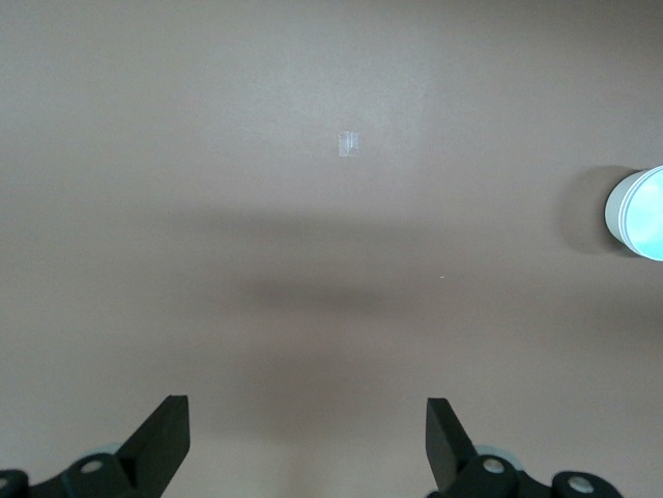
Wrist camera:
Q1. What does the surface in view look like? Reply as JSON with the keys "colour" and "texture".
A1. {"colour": "greyish beige", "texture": "smooth"}

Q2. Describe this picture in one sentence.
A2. Two black gripper fingers reach in from the bottom over a smooth, mostly bare greyish surface, with a white, round, cup-like container at the right edge.

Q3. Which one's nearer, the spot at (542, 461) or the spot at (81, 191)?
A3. The spot at (81, 191).

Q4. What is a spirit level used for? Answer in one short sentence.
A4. It is used to check whether a surface is perfectly horizontal or vertical.

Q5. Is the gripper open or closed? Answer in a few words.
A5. It is open.

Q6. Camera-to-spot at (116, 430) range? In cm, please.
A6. 60.1 cm.

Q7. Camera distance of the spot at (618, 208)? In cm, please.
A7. 49.4 cm.

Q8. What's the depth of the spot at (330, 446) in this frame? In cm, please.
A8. 60.5 cm.

